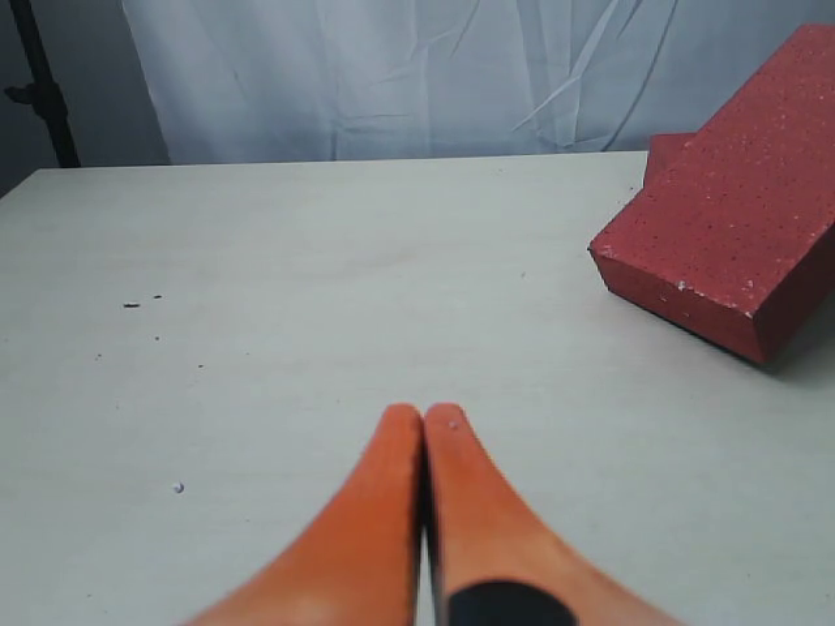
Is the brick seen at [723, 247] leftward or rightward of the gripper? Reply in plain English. With the gripper as reference, the brick seen at [723, 247] sits to the right.
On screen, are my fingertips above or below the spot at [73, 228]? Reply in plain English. The fingertips appear below the spot at [73, 228] in the photo.
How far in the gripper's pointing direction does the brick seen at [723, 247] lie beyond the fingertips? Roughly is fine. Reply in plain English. The along-axis distance from the fingertips to the brick seen at [723, 247] works out to 10 inches.
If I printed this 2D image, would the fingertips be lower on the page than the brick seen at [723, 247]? Yes.
